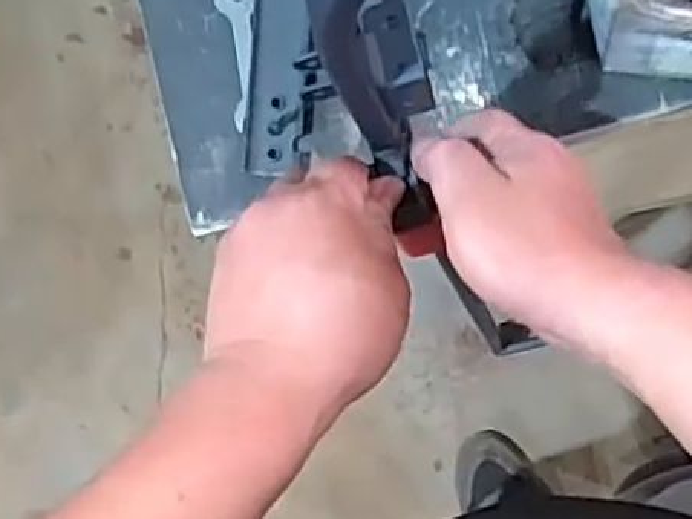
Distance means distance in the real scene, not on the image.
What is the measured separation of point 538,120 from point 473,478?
0.798 m

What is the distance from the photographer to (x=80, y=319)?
1487 mm

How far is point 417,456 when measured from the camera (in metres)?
1.347

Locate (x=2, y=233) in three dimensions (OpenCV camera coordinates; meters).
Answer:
(-0.537, -0.039, 1.517)

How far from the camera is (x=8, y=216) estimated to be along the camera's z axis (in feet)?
5.038

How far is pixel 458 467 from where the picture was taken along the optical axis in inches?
51.55

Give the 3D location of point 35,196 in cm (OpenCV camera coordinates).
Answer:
(-48.6, -9.7, 152.8)

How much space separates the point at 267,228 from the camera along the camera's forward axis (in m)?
0.410

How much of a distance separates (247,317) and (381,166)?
0.111 meters

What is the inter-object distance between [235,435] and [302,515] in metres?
0.975

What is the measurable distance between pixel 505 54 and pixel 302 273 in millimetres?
278

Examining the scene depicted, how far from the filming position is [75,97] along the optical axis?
60.65 inches

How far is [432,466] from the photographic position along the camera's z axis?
1.345 meters

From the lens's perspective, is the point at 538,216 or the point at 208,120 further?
the point at 208,120

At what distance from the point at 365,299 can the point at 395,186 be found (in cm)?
8.3

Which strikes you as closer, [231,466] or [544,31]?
[231,466]

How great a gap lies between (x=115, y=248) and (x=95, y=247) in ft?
0.097

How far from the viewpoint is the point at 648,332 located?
1.242 ft

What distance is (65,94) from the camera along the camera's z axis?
154.4 cm

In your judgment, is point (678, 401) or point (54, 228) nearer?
point (678, 401)

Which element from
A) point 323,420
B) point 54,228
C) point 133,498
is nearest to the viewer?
point 133,498

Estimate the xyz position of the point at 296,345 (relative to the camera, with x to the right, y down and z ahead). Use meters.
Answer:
(-0.020, 0.035, 0.389)

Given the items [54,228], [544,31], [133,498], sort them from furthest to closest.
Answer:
1. [54,228]
2. [544,31]
3. [133,498]
